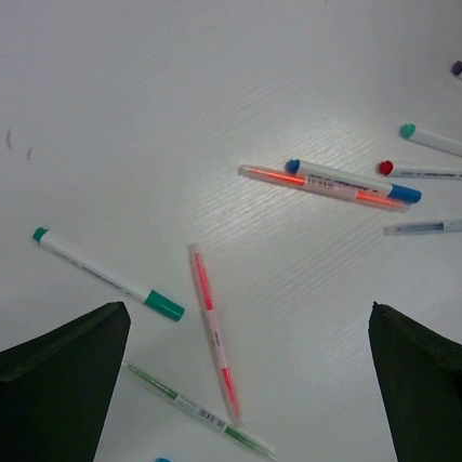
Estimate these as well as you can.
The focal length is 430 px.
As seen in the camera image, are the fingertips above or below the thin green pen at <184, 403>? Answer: Above.
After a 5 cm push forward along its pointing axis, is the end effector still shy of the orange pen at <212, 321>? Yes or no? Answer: Yes.
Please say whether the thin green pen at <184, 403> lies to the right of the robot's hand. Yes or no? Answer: No.
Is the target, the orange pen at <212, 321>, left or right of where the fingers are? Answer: Left.
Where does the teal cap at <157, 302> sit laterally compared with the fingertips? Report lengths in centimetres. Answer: Left by 7.4 cm.
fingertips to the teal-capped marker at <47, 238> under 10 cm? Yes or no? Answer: No.
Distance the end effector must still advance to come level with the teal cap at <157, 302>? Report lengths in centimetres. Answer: 10.2 cm.
